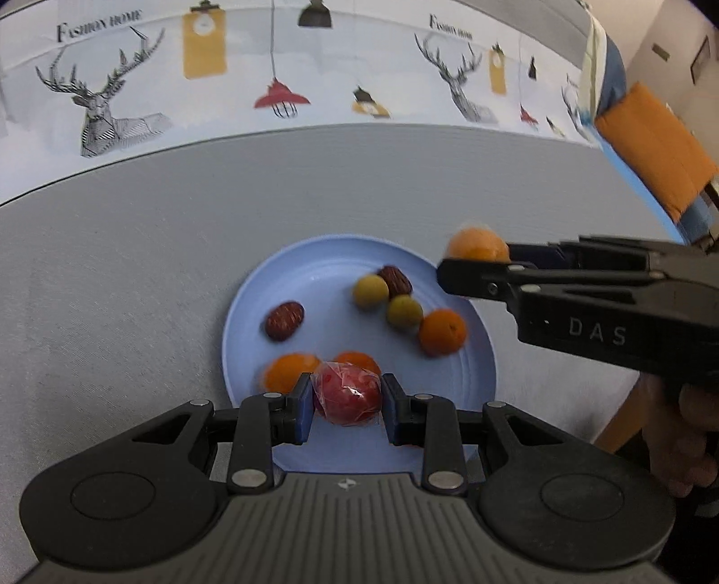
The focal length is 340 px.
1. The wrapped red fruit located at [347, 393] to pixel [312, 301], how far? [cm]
12.8 cm
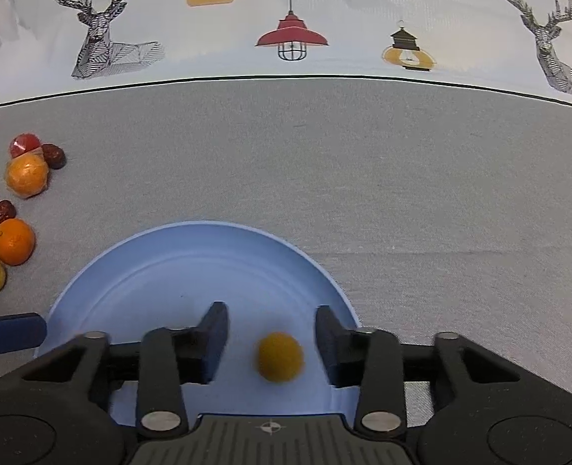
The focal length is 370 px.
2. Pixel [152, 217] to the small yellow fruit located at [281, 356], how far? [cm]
14.8 cm
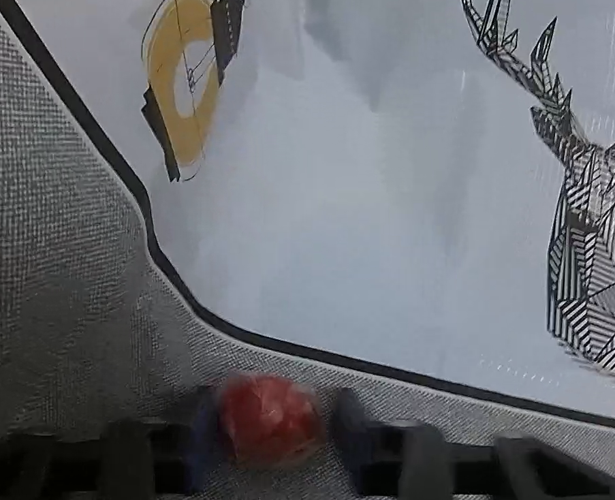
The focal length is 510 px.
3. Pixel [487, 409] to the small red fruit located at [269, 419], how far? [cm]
9.1 cm
